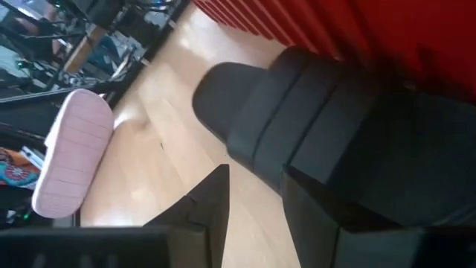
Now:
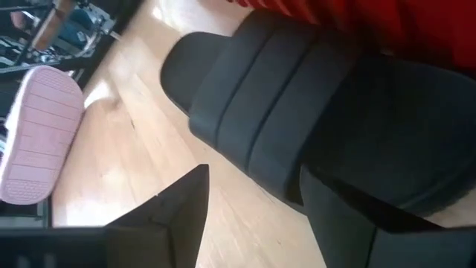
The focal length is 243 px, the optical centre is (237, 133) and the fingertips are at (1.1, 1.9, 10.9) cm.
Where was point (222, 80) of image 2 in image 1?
[259, 111]
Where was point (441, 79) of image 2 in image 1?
[460, 112]
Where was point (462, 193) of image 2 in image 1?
out of view
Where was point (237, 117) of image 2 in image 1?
[272, 145]
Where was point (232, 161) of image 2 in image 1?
[267, 183]
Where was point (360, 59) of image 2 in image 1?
[383, 94]
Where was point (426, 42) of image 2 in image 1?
[444, 78]
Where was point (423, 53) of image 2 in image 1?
[442, 88]
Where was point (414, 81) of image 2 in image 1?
[435, 114]
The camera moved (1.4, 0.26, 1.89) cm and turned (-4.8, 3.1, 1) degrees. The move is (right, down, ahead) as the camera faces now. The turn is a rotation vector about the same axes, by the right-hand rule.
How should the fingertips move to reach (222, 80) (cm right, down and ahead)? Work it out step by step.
In image 1: (259, 111)
Lens distortion: small
Corrected for the turn = (259, 111) rotated by (4.8, -3.1, -1) degrees = (245, 90)
Parallax in x = 245 - 222 = 23 px
Pixels from centre = 245 - 237 = 8 px
Depth = (focal length · move right - pixels from centre · move ahead) / parallax = (243 · 1.4 - 8 · 1.89) / 23 = (340.2 - 15.12) / 23 = 325.08 / 23 = 14.1 cm
Right of the camera = (x - centre x) · depth / focal length = (222 - 237) · 14.1 / 243 = -0.9 cm
Down from the camera = (y - centre y) · depth / focal length = (80 - 133) · 14.1 / 243 = -3.1 cm
From the fingertips = (right, down, depth) - fingertips = (-0.9, -3.1, 14.1) - (1.1, 1.9, 10.9) = (-2.0, -5.0, 3.2) cm
Is that point where the fingertips would close? no
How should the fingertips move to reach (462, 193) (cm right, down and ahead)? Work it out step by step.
In image 1: out of view, so can't triangulate
Estimated depth ≈ 10.4 cm
Right of the camera ≈ 9.8 cm
Down from the camera ≈ 2.6 cm
From the fingertips = (right, down, depth) - fingertips = (9.8, 2.6, 10.4) - (1.1, 1.9, 10.9) = (8.7, 0.7, -0.5) cm
Is that point where the fingertips would close? no
